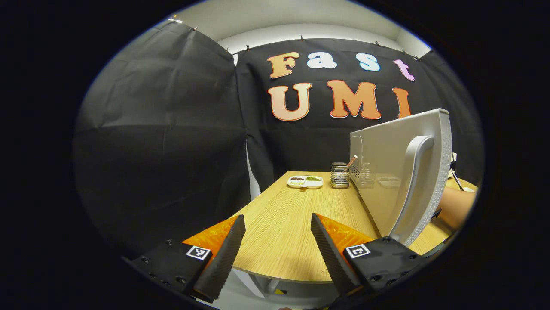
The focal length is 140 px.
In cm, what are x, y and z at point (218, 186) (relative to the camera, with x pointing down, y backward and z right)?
(20.1, -75.2, -33.6)

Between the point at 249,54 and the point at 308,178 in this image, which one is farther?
the point at 249,54

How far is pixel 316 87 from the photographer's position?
2.663ft

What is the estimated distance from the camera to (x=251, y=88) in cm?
98.3

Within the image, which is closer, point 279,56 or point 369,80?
point 369,80

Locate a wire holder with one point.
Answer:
(340, 175)

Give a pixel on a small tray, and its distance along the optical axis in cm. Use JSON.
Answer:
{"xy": [305, 181], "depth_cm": 61.5}

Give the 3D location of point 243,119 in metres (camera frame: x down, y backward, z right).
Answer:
(-0.328, -1.008, -0.241)

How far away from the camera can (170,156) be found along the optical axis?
1.522ft

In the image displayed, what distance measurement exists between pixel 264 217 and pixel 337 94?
0.914 meters

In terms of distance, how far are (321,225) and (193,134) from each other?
0.676 meters

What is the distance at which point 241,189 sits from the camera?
976 mm

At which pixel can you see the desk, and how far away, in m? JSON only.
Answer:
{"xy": [279, 215], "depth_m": 0.339}

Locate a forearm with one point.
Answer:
(455, 206)

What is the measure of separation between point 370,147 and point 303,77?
31.71 inches

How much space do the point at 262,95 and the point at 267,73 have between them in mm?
226

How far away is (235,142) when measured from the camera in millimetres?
911

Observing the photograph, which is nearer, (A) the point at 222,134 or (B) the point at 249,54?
(A) the point at 222,134

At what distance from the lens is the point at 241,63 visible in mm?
954

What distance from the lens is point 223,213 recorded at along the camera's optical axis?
777mm

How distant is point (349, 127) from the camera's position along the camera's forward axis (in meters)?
0.791
